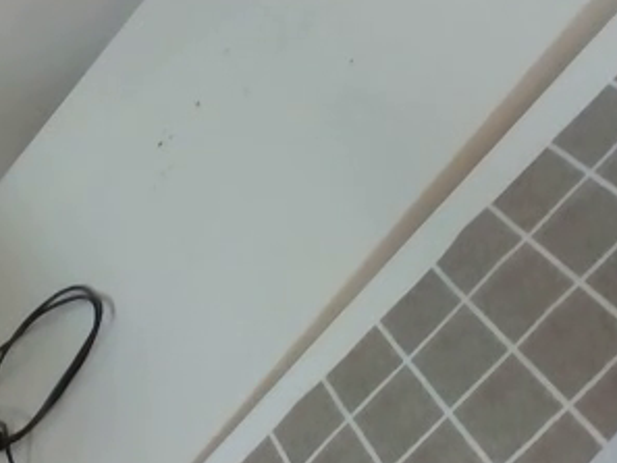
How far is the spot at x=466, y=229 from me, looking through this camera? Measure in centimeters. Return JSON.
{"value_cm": 63.3}

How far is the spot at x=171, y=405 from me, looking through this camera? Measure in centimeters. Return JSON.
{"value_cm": 73.5}

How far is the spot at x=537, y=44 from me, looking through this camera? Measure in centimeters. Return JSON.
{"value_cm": 69.1}

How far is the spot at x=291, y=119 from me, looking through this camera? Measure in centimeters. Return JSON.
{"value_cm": 84.2}

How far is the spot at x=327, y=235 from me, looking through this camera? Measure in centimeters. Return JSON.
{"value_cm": 72.5}

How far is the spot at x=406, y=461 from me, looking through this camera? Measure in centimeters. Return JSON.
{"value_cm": 55.9}

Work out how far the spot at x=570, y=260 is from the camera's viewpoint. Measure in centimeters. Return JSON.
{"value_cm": 56.5}

